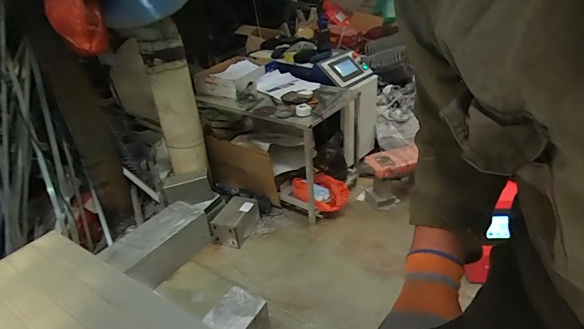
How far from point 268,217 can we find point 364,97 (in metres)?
0.914

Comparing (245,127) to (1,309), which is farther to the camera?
(245,127)

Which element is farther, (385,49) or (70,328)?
(385,49)

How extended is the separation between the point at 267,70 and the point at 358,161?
0.773 meters

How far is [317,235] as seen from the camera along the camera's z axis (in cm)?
184.3

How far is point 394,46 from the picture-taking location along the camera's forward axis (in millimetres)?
2665

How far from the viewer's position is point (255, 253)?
5.744ft

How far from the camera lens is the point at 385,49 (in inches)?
105.37

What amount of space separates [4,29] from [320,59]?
4.838 ft

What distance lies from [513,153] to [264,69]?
1.964 m

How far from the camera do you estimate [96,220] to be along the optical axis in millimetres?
1841

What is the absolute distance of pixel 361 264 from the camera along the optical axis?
166.2cm

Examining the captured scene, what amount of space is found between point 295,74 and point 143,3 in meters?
0.957

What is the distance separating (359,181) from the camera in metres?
2.169

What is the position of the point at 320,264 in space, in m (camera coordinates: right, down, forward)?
(0.134, 0.467, 1.692)

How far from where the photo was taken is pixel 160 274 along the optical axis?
800 mm

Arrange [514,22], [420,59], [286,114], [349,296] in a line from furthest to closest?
[286,114] > [349,296] > [420,59] > [514,22]

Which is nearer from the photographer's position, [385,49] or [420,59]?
[420,59]

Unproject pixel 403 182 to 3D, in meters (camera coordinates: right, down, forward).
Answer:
(0.629, 0.103, 2.034)

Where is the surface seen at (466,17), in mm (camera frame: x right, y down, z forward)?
(117, -99, 244)

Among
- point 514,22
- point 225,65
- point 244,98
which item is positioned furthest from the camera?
point 225,65

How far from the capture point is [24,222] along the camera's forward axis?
1.733 meters

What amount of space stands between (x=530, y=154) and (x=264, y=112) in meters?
1.586
